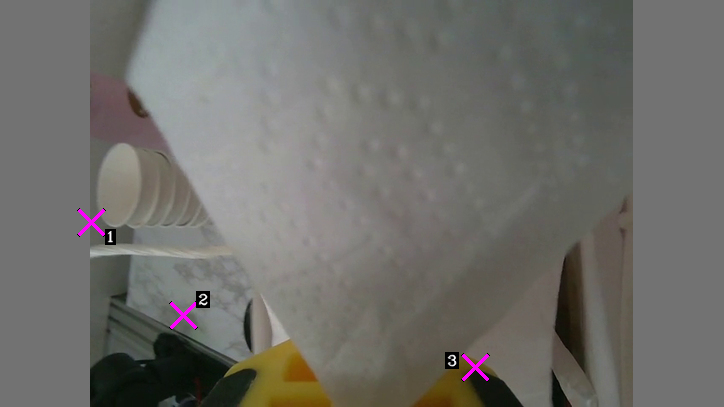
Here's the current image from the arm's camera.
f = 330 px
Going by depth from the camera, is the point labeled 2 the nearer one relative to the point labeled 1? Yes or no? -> yes
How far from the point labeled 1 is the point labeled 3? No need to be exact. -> Around 34 inches, point to point.
